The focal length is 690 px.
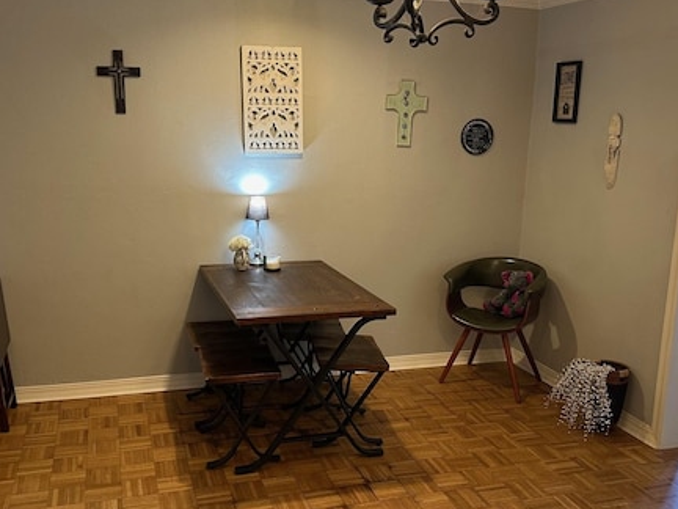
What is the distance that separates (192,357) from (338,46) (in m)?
2.05

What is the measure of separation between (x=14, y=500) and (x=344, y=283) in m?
1.82

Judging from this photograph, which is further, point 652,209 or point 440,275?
point 440,275

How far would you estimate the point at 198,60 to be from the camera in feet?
12.6

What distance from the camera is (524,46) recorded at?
176 inches

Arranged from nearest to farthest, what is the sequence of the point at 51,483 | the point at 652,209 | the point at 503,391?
1. the point at 51,483
2. the point at 652,209
3. the point at 503,391

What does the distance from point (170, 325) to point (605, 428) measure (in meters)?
2.50

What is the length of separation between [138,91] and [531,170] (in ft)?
8.31

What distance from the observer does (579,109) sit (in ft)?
13.5

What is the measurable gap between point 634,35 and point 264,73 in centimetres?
201

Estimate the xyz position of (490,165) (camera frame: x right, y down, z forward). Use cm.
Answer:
(99, -58, 455)

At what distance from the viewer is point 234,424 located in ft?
12.0

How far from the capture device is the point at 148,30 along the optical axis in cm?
374

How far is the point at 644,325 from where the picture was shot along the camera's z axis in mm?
3657

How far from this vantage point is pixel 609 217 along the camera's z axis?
3893 millimetres

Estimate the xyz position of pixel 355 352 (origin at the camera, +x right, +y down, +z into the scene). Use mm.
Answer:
(83, 495, 3474)

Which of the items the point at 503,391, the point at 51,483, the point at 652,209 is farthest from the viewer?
the point at 503,391

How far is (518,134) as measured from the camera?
4.57 meters

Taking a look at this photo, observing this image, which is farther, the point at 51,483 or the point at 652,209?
the point at 652,209

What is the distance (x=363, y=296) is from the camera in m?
3.34

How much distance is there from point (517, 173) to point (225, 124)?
6.46ft

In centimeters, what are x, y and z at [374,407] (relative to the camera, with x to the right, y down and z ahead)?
(20, 88, 397)
